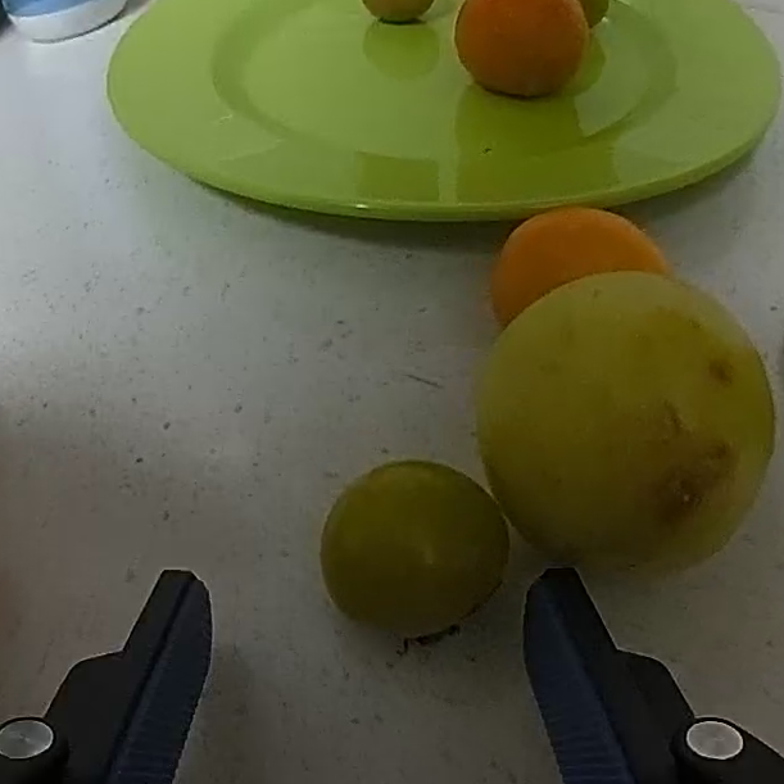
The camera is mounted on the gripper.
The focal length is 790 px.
> Seen from in front of a backlit sign showing this photo, does the big yellow-green fruit located at column 626, row 424 appear to the right or left of the small green fruit located at column 415, row 545?
right
> If the small green fruit located at column 415, row 545 were nudged slightly to the left from the camera's view, would the small green fruit located at column 415, row 545 and the big yellow-green fruit located at column 626, row 424 end up further apart or closer together?
further apart
